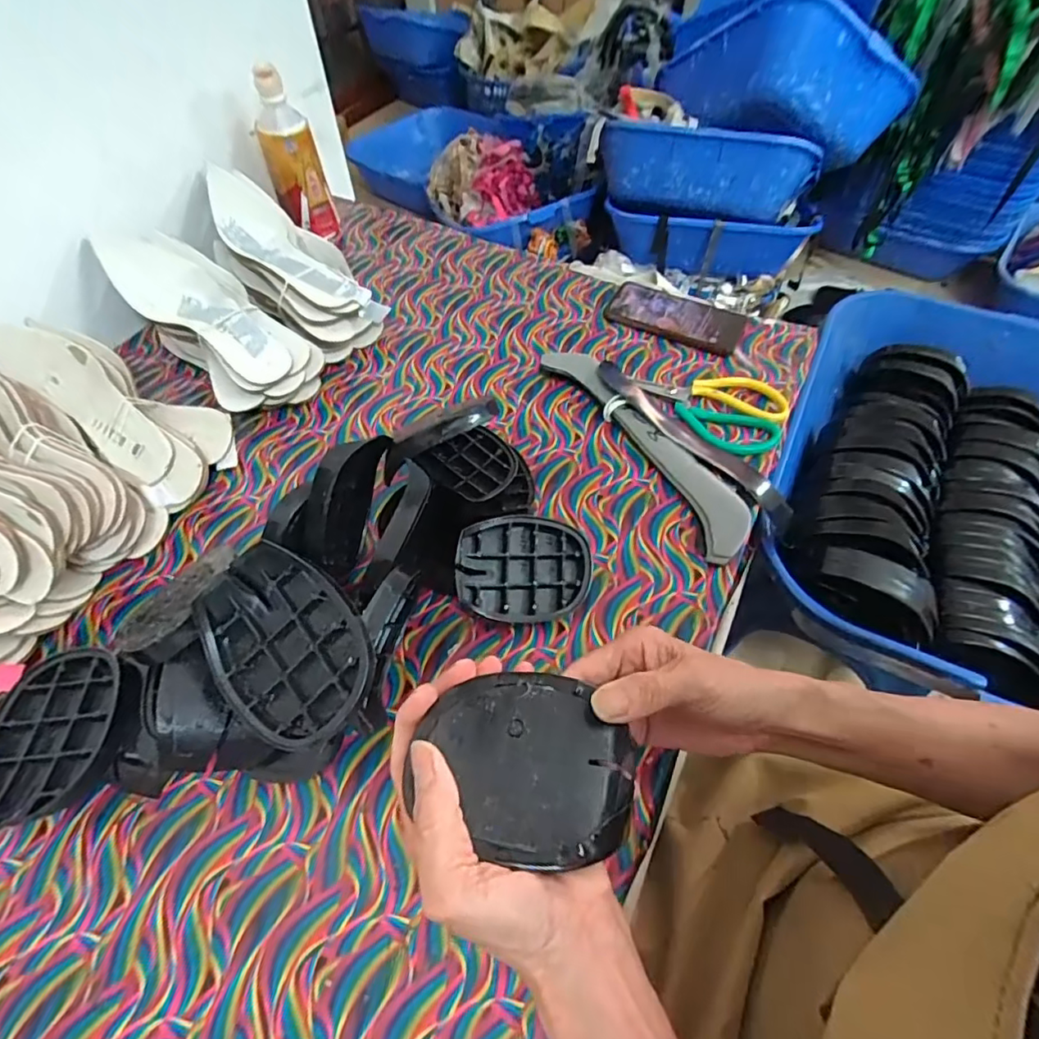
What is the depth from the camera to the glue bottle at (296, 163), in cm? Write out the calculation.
Edges: (261, 63), (322, 238)
True span parallel to the image plane ≈ 24.3 cm
Apparent span = √((322 - 261)² + (238 - 63)²) = 185 px
Focal length ≈ 550 px
Depth = focal length · true span / apparent span = 550 · 24.3 / 185 = 72.2 cm
